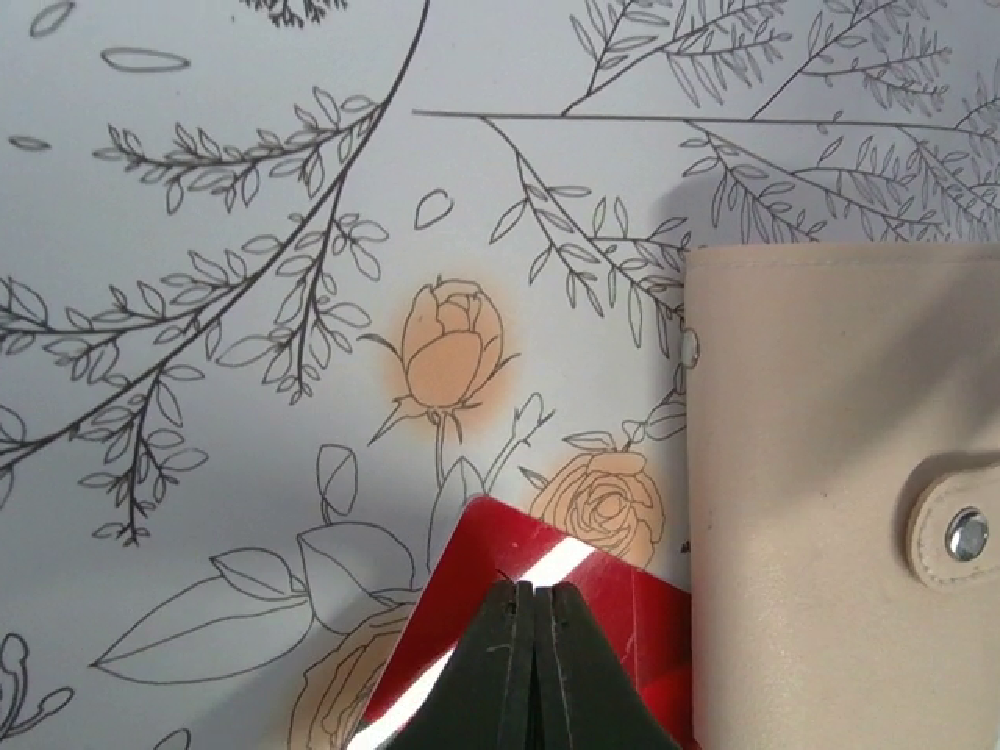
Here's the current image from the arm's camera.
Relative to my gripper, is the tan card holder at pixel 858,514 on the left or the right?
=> right
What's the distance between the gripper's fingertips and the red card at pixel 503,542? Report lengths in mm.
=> 14 millimetres
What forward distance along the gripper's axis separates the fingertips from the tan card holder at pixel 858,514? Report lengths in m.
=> 0.023 metres
